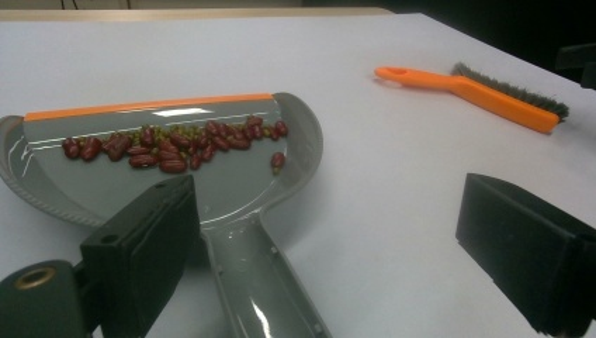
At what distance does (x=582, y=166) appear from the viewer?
0.299 metres

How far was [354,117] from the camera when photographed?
0.284 metres

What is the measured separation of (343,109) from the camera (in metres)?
0.292

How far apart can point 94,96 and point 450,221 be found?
279 millimetres

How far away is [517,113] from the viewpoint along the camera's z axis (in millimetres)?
334

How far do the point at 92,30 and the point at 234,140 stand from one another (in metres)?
0.232

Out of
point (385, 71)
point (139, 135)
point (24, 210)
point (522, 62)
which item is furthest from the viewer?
point (522, 62)

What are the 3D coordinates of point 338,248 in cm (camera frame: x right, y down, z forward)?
(2.3, 4.5, 17.5)

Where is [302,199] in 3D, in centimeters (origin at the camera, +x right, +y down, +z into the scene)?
(0.3, 1.9, 19.8)

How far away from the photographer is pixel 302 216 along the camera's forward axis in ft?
0.616

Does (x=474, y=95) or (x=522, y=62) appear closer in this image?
(x=474, y=95)

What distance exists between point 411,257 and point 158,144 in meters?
0.174

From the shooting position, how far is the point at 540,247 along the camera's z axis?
6.5 centimetres

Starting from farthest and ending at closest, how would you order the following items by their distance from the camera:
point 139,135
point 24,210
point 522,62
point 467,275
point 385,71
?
point 522,62, point 385,71, point 139,135, point 467,275, point 24,210

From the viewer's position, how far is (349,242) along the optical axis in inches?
7.07

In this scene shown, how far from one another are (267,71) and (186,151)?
0.155 metres

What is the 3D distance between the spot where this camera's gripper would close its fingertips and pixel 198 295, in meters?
0.080

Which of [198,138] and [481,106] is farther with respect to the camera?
[481,106]

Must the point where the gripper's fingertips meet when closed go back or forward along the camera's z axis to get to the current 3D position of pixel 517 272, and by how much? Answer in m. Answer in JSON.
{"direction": "back", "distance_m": 0.043}

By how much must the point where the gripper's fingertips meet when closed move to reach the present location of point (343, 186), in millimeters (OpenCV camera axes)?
(22, 5, 100)

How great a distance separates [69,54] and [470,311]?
36.5cm

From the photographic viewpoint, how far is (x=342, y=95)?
0.312 m

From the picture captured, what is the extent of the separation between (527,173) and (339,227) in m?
0.201

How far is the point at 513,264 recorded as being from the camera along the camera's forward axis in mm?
71

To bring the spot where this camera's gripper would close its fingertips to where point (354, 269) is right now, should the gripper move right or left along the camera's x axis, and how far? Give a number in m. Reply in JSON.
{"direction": "right", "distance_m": 0.021}

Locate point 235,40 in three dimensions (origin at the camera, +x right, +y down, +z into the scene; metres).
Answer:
(-0.075, -0.155, 0.365)
